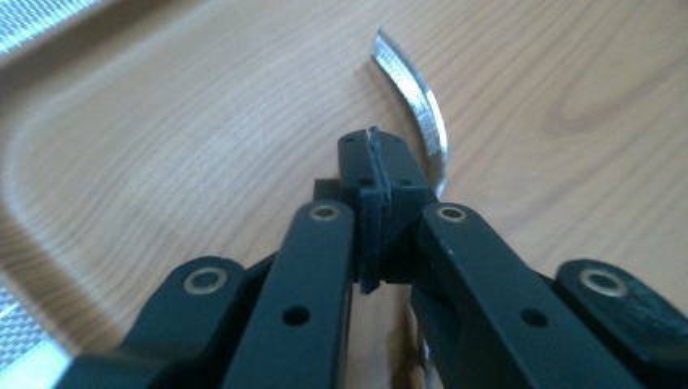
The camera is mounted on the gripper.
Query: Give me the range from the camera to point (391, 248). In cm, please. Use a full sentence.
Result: Point (391, 248) has a depth from the camera of 8.7 centimetres.
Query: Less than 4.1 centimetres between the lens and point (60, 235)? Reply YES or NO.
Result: NO.
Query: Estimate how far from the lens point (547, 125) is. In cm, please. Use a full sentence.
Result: In this image, the depth of point (547, 125) is roughly 13.6 centimetres.
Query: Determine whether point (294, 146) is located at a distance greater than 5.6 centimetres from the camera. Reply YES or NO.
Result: YES.
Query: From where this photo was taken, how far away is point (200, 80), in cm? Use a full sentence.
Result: In this image, the depth of point (200, 80) is roughly 10.9 centimetres.
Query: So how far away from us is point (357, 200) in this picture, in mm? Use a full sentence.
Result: In this image, the depth of point (357, 200) is roughly 84 millimetres.
